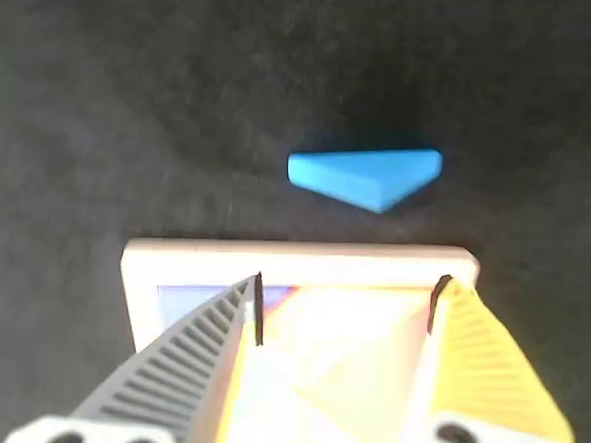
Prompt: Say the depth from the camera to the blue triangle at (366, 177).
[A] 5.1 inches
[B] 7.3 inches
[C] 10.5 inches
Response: A

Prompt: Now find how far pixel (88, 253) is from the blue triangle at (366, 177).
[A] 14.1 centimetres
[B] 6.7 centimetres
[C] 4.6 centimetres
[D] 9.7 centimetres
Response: D

